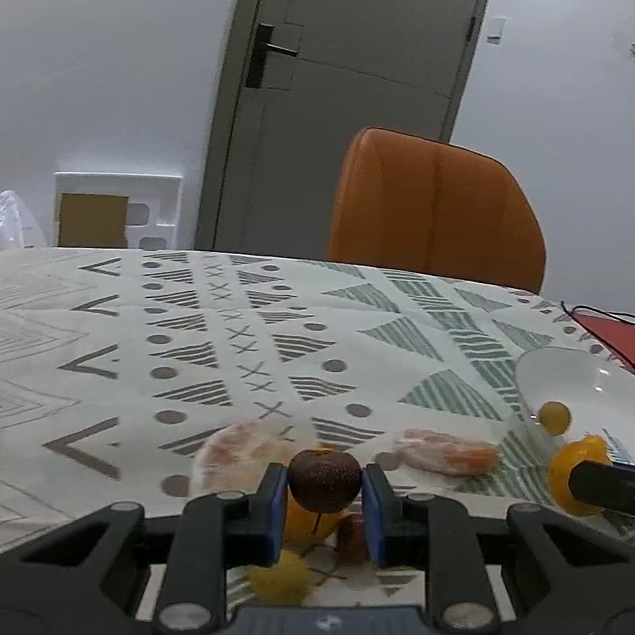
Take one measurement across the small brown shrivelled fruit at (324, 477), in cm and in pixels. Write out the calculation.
True size ~ 1.9 cm
Edge pixels: (324, 450), (324, 513)
Apparent size = 513 - 450 = 63 px
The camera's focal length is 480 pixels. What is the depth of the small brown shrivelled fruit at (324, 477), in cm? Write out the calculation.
Depth = focal length * true size / apparent size = 480 * 1.9 / 63 = 14.5 cm
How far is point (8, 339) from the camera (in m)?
0.30
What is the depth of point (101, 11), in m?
1.13
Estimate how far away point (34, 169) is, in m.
1.35
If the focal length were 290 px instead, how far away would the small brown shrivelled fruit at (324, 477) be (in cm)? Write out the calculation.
Depth = focal length * true size / apparent size = 290 * 1.9 / 63 = 8.7 cm
